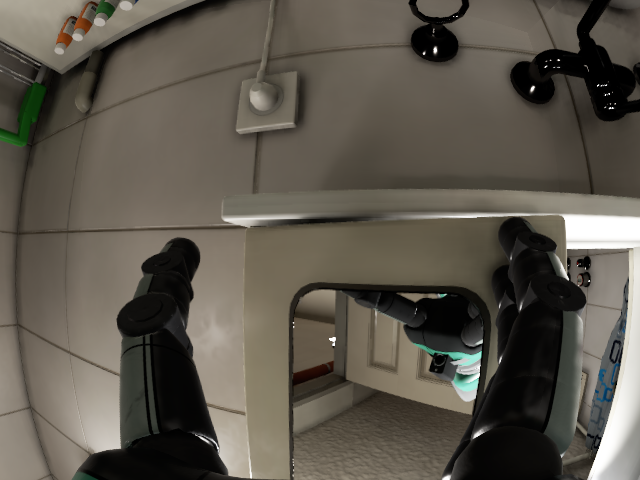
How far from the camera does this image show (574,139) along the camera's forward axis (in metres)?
0.290

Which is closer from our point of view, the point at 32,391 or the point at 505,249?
the point at 505,249

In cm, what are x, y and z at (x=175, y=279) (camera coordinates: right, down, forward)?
(-5.2, 1.4, 10.1)

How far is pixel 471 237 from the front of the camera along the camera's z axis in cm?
14.0

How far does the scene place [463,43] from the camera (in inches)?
13.16

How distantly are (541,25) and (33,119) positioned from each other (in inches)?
43.70

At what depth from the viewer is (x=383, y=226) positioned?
0.162 meters

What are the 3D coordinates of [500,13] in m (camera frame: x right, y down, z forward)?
(0.277, -0.348, 0.323)

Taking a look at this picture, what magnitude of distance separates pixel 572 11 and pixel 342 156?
0.504 meters

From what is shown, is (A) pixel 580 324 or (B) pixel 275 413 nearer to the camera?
(A) pixel 580 324

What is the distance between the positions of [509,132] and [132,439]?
1.376ft

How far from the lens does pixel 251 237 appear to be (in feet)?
0.668

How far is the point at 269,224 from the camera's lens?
216 millimetres

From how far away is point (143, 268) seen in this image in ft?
0.345

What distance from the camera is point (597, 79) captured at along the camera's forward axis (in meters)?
0.217

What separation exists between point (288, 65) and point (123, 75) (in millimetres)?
385

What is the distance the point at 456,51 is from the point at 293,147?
259 millimetres

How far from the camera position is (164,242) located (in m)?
0.409

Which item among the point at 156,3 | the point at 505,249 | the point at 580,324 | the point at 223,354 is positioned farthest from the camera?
the point at 156,3

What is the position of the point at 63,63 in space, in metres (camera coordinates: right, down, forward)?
(-0.648, -0.446, 0.489)

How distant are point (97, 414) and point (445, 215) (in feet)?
2.241

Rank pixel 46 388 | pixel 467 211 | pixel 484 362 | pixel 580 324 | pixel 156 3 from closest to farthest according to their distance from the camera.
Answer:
pixel 580 324 → pixel 484 362 → pixel 467 211 → pixel 156 3 → pixel 46 388

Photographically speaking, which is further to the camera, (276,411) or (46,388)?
(46,388)
